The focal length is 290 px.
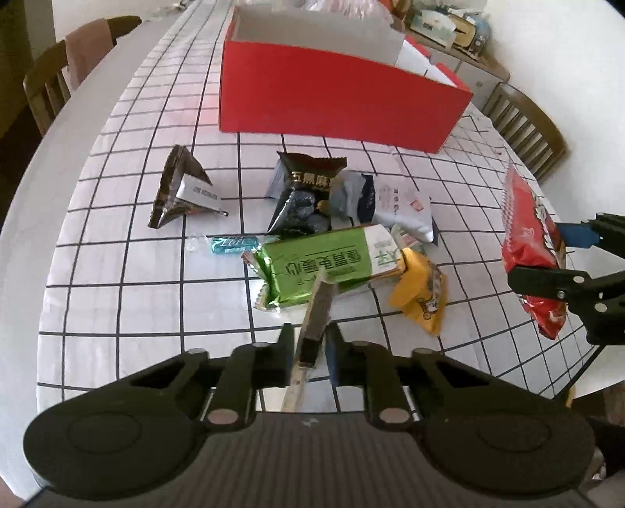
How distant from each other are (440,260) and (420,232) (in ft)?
0.117

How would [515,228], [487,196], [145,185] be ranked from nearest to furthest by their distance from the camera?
[515,228] < [145,185] < [487,196]

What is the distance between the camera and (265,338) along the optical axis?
18.7cm

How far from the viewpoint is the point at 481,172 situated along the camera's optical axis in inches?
14.39

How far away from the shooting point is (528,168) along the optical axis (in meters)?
0.863

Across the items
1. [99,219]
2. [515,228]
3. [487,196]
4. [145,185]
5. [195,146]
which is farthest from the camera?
[487,196]

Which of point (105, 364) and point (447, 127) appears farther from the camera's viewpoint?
point (447, 127)

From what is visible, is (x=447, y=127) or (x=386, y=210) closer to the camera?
(x=386, y=210)

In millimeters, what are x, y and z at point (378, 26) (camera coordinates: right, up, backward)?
(111, 375, -347)

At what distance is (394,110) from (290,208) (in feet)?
0.588

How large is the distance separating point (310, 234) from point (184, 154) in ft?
0.366

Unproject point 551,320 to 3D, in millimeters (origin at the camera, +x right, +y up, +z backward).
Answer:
(163, -40, -144)

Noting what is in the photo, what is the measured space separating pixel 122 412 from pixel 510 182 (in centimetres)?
23.1

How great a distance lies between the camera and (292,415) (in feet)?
0.198

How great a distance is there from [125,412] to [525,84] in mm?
1450

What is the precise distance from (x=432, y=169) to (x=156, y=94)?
375mm

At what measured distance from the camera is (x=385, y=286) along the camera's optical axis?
227 mm

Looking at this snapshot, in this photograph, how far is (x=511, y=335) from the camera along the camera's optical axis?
231 mm

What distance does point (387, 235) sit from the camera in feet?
0.747

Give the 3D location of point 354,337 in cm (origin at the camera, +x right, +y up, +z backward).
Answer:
(3.2, -5.4, -20.0)

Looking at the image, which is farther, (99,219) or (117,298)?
(99,219)

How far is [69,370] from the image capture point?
13.9cm

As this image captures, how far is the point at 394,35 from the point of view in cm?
35.9
